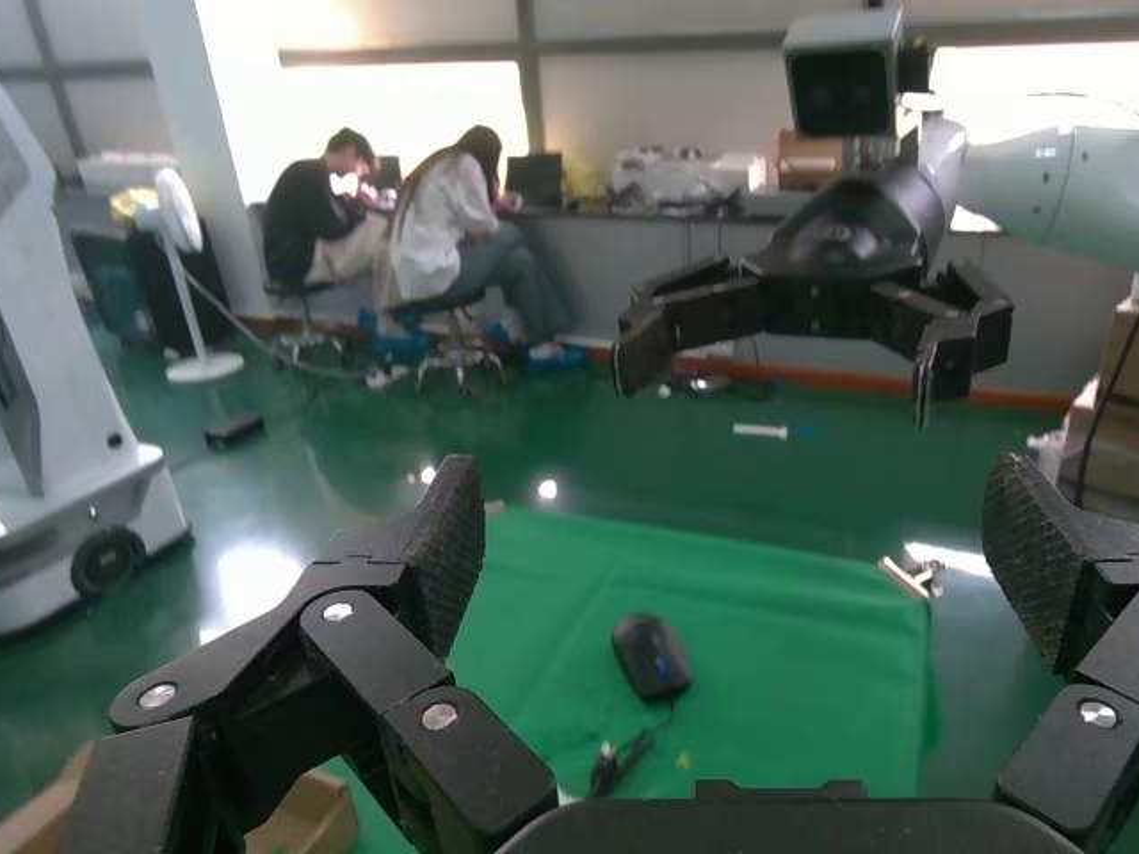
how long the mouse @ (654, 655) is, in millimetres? Around 90 millimetres, longest side.
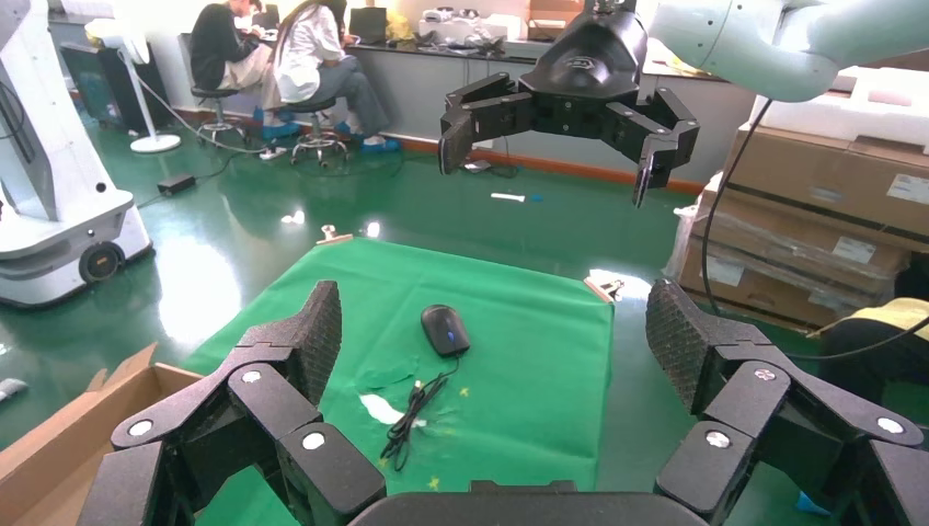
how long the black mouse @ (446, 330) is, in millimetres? Around 88 millimetres, longest side.
